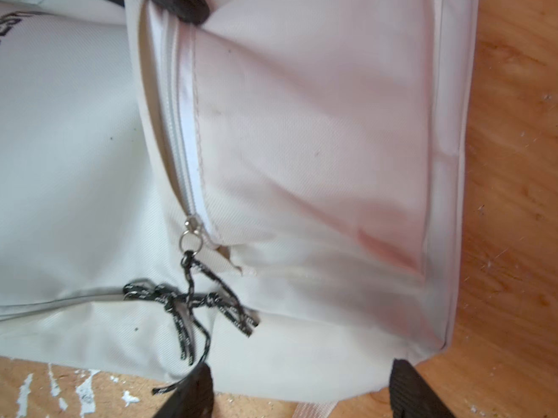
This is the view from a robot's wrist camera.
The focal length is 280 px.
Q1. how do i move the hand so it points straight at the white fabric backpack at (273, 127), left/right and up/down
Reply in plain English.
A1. The planar move that aligns the end effector with the white fabric backpack is 1 cm to the left and 6 cm up.

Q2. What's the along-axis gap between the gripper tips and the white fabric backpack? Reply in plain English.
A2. The along-axis distance from the fingertips to the white fabric backpack works out to 7 cm.

